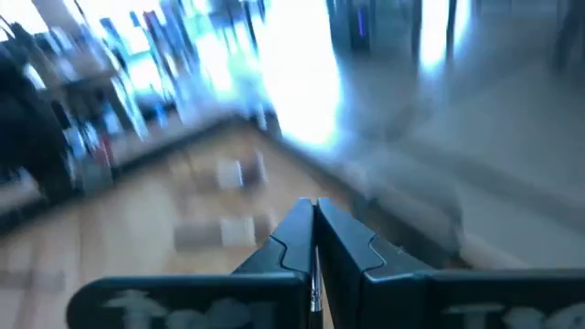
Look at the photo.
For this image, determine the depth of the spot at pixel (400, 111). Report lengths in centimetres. approx. 233.6 cm
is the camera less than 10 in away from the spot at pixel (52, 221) no
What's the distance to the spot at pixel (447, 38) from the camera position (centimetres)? approx. 325.5 cm
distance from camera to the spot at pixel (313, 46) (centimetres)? approx. 375.7 cm
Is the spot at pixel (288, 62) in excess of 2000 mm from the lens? yes
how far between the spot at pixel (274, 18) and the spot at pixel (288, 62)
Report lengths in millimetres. approx. 513 mm
